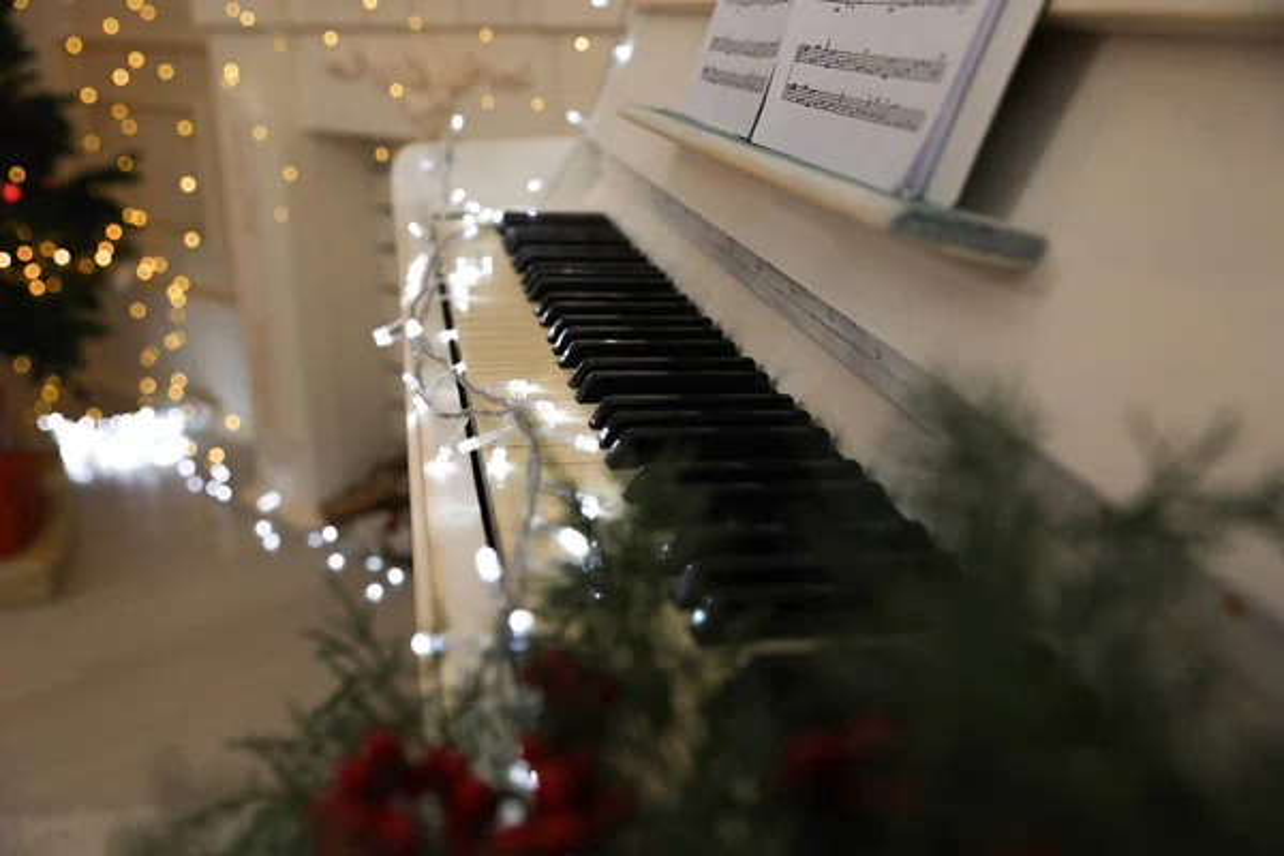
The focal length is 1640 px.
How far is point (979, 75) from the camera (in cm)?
136.4
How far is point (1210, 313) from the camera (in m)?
1.15
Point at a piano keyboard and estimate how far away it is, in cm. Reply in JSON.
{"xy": [675, 433], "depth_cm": 150.8}
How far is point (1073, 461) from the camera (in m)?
1.22
